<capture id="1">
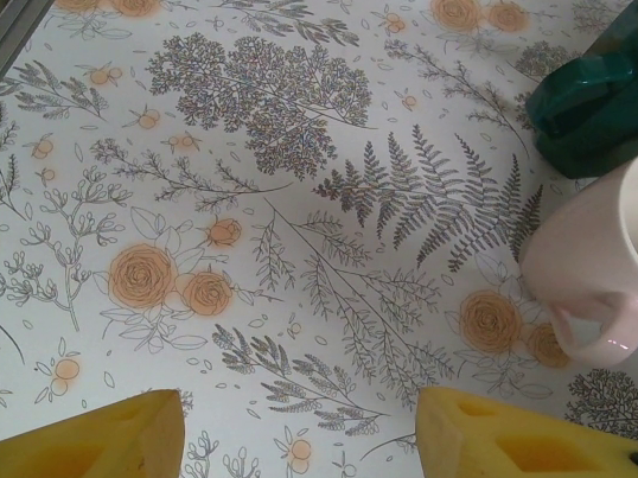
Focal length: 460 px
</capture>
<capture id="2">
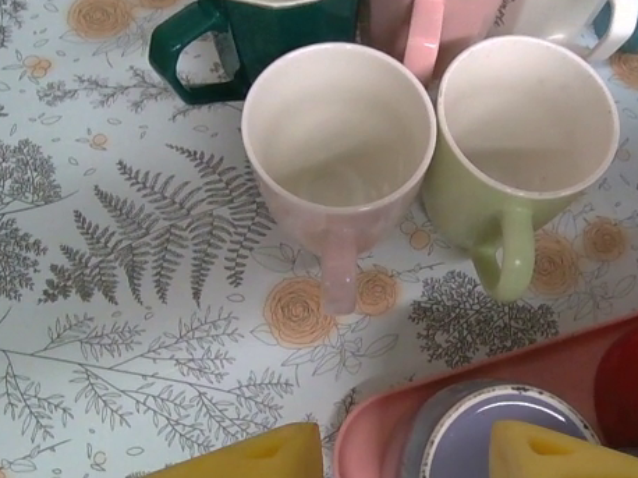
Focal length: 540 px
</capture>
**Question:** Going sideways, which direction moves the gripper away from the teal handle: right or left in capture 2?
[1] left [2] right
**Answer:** [2]

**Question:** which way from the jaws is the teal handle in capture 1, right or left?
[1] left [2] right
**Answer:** [2]

